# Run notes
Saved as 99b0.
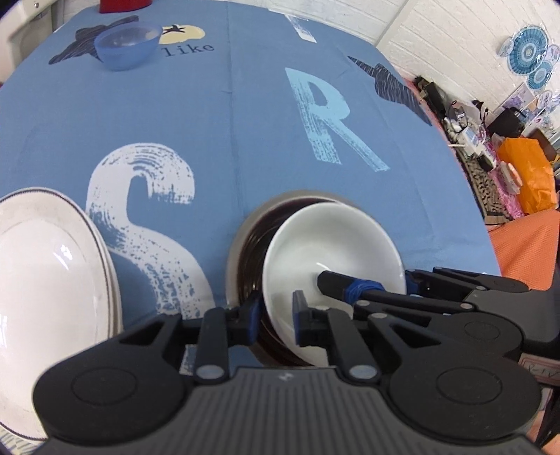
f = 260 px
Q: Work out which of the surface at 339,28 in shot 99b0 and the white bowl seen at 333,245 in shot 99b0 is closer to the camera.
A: the white bowl seen at 333,245 in shot 99b0
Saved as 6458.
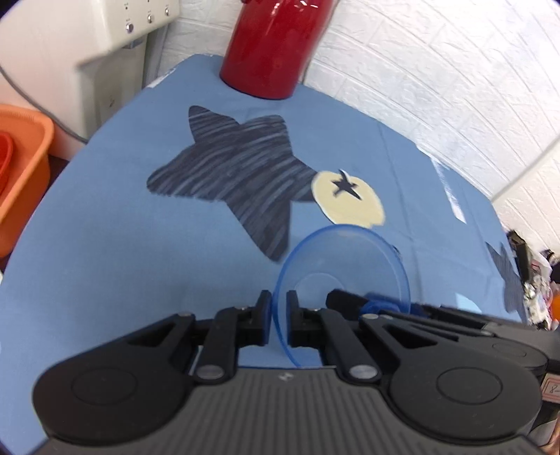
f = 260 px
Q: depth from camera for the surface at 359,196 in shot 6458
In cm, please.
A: approximately 33.5 centimetres
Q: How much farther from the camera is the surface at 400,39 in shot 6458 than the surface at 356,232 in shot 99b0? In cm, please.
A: 17.6 centimetres
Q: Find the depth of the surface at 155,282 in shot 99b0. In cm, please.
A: approximately 17.7 centimetres
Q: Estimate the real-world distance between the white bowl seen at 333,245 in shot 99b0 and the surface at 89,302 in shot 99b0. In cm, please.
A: approximately 18.9 centimetres
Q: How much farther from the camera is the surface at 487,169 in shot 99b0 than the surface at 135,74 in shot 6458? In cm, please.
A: 33.8 centimetres
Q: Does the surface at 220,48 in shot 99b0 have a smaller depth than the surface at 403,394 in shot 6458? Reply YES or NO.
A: NO
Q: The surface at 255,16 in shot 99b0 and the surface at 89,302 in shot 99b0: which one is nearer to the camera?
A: the surface at 89,302 in shot 99b0
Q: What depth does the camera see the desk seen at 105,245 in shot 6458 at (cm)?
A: approximately 17.7 centimetres
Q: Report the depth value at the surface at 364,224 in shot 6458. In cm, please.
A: approximately 31.0 centimetres
